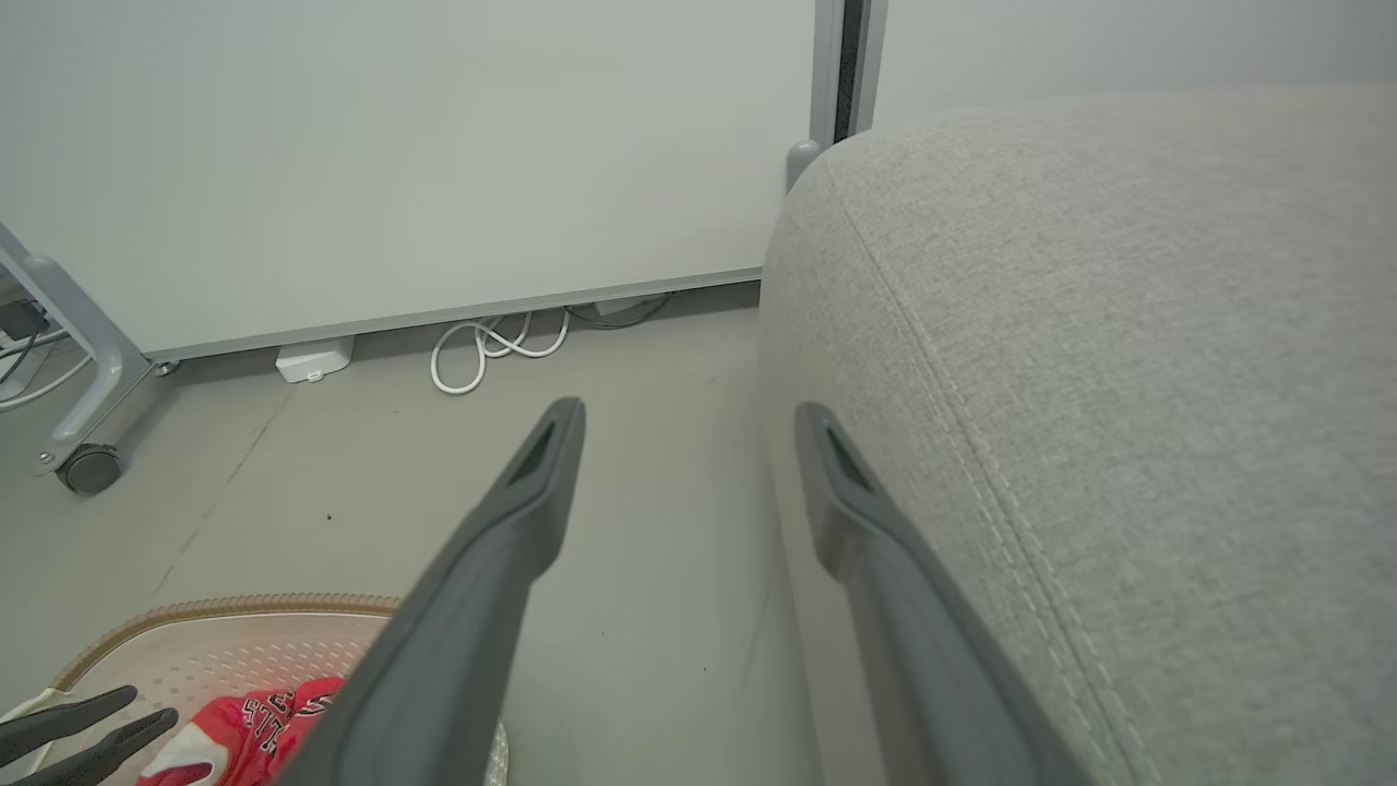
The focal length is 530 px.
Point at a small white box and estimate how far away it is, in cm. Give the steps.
Pixel: (313, 357)
Edge pixels: (278, 366), (351, 355)
Size in the image = sqrt((351 - 278)^2 + (366 - 355)^2) = 74 px
True size ≈ 9.9 cm
Depth = focal length * true size / size in the image = 530 * 9.9 / 74 = 70.9 cm
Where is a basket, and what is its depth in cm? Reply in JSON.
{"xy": [217, 633], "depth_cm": 35.0}
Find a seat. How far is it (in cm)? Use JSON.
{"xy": [1146, 382], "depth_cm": 15.1}
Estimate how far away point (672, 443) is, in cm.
61.2
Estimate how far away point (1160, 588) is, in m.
0.119
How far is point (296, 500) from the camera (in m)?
0.600
